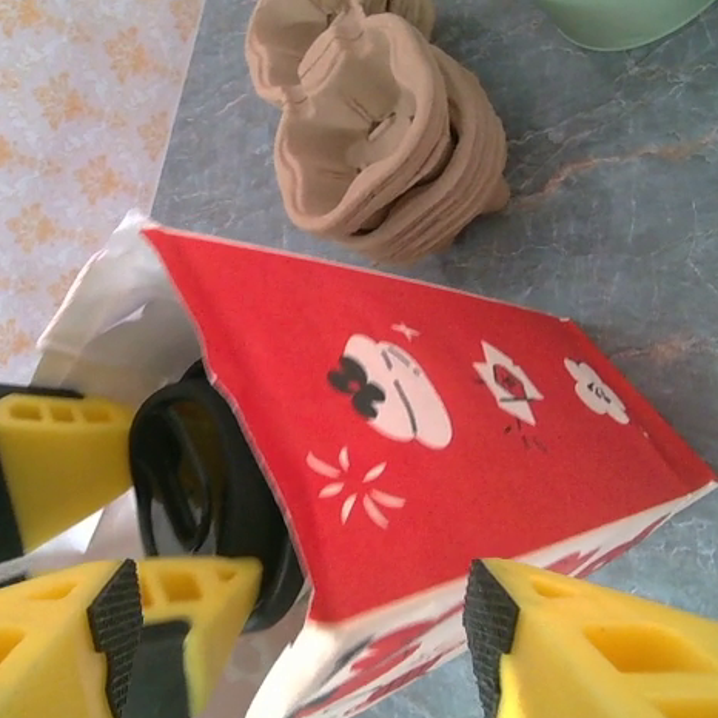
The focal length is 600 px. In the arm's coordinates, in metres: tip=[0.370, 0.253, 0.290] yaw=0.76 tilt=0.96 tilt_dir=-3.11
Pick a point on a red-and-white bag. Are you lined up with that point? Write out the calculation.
Red-and-white bag: at (416, 396)
Spot straight below the gripper: (665, 500)
Offset right in the picture ≈ -0.033 m
Offset up in the picture ≈ 0.035 m
Picture right, in the arm's axes = (cos(yaw), sin(yaw)) = (cos(0.76), sin(0.76)) = (0.725, 0.689)
Picture up, in the arm's axes = (-sin(yaw), cos(yaw)) = (-0.689, 0.725)
Move = offset right * picture right + offset up * picture up = -0.033 * (0.725, 0.689) + 0.035 * (-0.689, 0.725) = (-0.048, 0.003) m
New position = tip + move = (0.370, 0.253) + (-0.048, 0.003) = (0.322, 0.256) m
Length of the move = sqrt((-0.048)^2 + 0.003^2) = 0.048 m
Lined up (within 0.02 m)? 0.048 >= 0.02, so no
